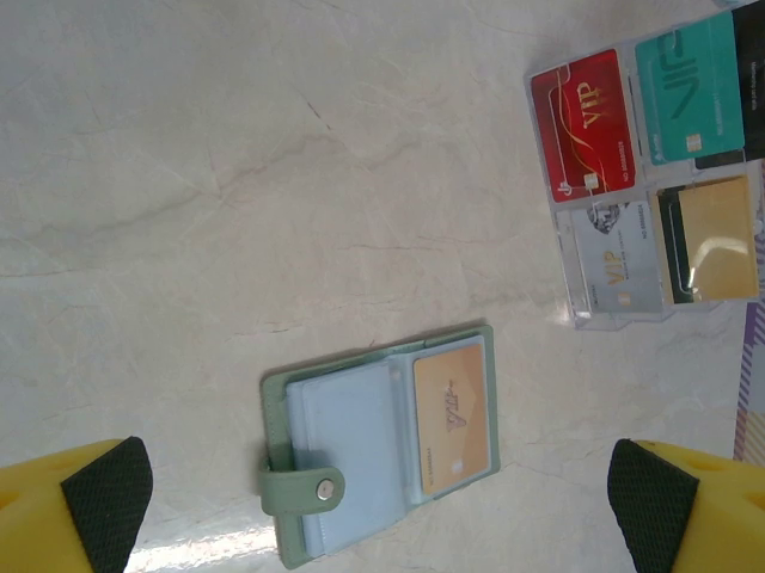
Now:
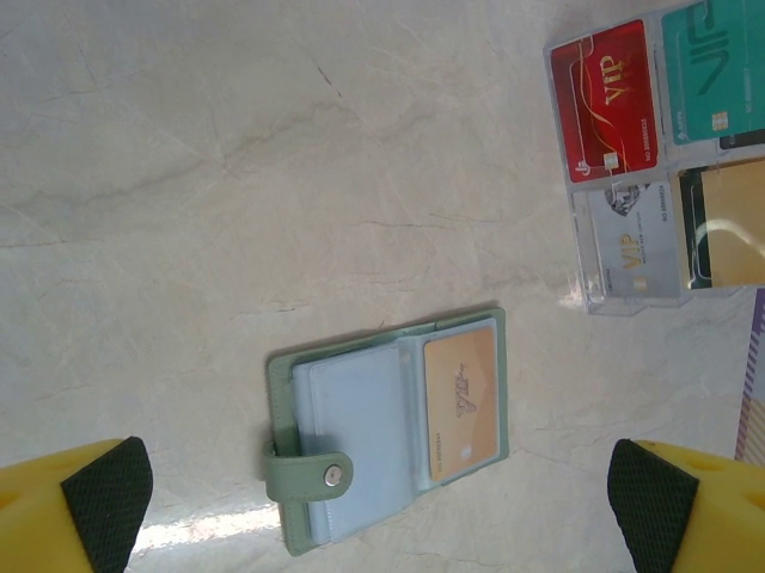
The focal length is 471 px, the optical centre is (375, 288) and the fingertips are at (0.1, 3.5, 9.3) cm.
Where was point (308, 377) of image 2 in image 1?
[301, 395]
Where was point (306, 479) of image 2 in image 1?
[299, 493]
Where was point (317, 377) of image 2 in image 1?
[309, 395]
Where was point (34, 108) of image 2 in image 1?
[44, 148]
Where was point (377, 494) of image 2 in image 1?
[369, 508]
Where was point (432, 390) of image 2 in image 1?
[422, 406]
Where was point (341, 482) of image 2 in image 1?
[333, 496]
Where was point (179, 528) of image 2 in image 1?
[178, 541]
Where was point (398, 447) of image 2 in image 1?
[389, 461]
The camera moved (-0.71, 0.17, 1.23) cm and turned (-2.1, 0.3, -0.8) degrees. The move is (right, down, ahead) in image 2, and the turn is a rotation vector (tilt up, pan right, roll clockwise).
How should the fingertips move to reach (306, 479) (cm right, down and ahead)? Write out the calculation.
Same point in image 1: (299, 493)
Lens distortion: small, but the shift is too small to rely on once the turn is undone
Depth: about 21.6 cm
Right of the camera = (x - centre x) * depth / focal length = (306 - 375) * 21.6 / 471 = -3.2 cm
Down from the camera = (y - centre y) * depth / focal length = (479 - 288) * 21.6 / 471 = 8.8 cm
Offset = (right, down, depth) - fingertips = (-3.2, 8.8, 21.6) - (0.1, 3.5, 9.3) = (-3.3, 5.3, 12.3) cm
Would closing now pinch that exact spot? no
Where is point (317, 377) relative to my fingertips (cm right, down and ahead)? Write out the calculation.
Same point in image 1: (309, 395)
Lens distortion: small
Without the rotation = (309, 395) rotated by (2.1, -0.3, 0.8) degrees = (306, 376)
Parallax in x = 306 - 317 = -11 px
Pixels from centre = 306 - 375 = -69 px
Depth = (focal length * move right - pixels from centre * move ahead) / parallax = (471 * (-0.71) - (-69) * 1.23) / (-11) = (-334.41 - (-84.87)) / (-11) = -249.54 / (-11) = 22.7 cm
Right of the camera = (x - centre x) * depth / focal length = (317 - 375) * 22.7 / 471 = -2.8 cm
Down from the camera = (y - centre y) * depth / focal length = (377 - 288) * 22.7 / 471 = 4.3 cm
Offset = (right, down, depth) - fingertips = (-2.8, 4.3, 22.7) - (0.1, 3.5, 9.3) = (-2.9, 0.8, 13.4) cm
Would closing now pinch that exact spot? no
